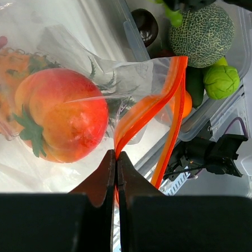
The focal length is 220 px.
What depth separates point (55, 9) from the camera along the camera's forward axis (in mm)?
320

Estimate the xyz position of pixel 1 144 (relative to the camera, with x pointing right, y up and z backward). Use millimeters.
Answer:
(-176, -26, -306)

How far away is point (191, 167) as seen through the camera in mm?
582

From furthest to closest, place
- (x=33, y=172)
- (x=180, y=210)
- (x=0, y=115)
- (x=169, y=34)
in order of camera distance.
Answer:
1. (x=169, y=34)
2. (x=33, y=172)
3. (x=0, y=115)
4. (x=180, y=210)

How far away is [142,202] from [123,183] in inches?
2.22

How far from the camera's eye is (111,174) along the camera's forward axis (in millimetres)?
99

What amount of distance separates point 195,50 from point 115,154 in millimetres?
345

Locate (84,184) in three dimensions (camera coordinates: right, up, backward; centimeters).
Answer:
(-1.7, -2.3, -8.8)

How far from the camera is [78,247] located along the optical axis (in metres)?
0.032

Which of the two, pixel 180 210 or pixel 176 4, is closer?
pixel 180 210

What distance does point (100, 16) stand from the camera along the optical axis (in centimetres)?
36.7

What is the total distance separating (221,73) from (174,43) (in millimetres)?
110

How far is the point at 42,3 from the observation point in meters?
0.308

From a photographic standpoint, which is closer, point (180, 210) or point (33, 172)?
point (180, 210)

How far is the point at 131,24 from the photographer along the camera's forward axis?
316mm

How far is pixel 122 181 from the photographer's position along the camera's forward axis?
3.59 inches

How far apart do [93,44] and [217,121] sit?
452mm

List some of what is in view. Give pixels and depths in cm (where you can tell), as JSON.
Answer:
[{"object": "red-orange zipper", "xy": [134, 122], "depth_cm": 14.4}, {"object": "red-orange fruit", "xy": [66, 113]}]
